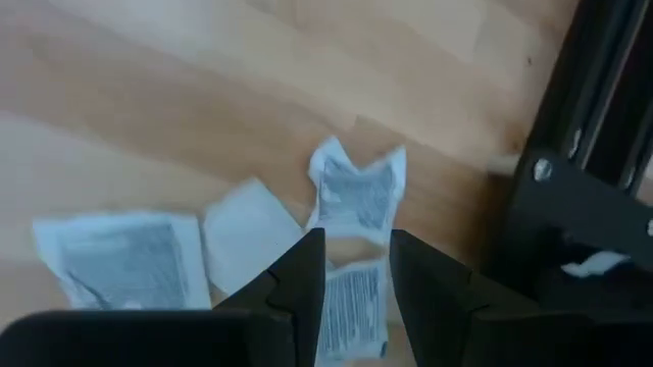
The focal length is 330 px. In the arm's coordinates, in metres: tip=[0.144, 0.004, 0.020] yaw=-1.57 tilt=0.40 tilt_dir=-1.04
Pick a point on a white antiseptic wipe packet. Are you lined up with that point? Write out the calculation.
White antiseptic wipe packet: pixel (359, 198)
Where the gripper would land: (329, 219)
Offset right in the picture ≈ 0.013 m
Offset up in the picture ≈ 0.008 m
Picture right, in the arm's axes = (cos(yaw), sin(yaw)) = (cos(-1.57), sin(-1.57)) = (0.001, -1.000)
Picture up, in the arm's axes = (-sin(yaw), cos(yaw)) = (1.000, 0.001)
Move = offset right × picture right + offset up × picture up = 0.013 × (0.001, -1.000) + 0.008 × (1.000, 0.001) = (0.008, -0.013) m
Target = tip + move = (0.144, 0.004) + (0.008, -0.013) = (0.152, -0.009) m
Length of the move = √(0.008² + (-0.013)²) = 0.015 m
Lined up (within 0.02 m)? 0.015 < 0.02, so yes
